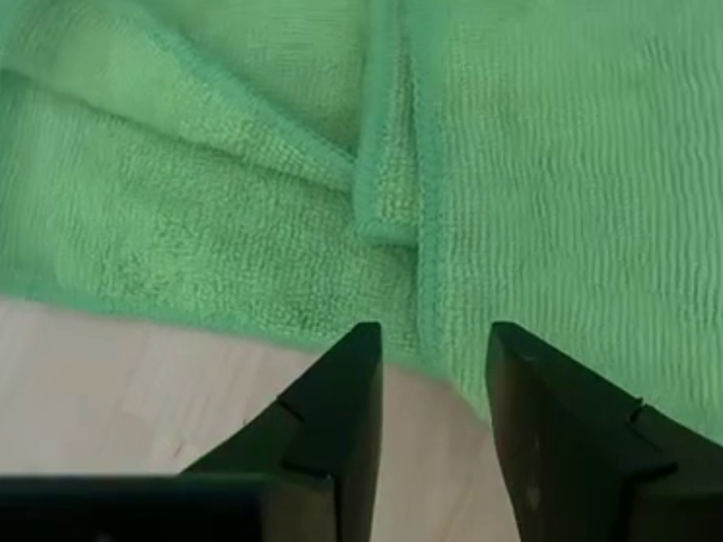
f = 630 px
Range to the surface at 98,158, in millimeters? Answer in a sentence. The range from the camera to the surface at 98,158 is 183 mm.
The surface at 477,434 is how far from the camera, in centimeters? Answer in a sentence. The distance between the lens and the surface at 477,434 is 16.3 cm.
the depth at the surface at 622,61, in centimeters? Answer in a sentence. The surface at 622,61 appears at a camera distance of 15.9 cm.
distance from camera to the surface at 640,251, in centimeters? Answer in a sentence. The surface at 640,251 sits 15.2 cm from the camera.
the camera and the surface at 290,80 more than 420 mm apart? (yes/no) No
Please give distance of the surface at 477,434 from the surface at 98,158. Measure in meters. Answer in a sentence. Taking depth into account, the surface at 477,434 and the surface at 98,158 are 0.132 m apart.
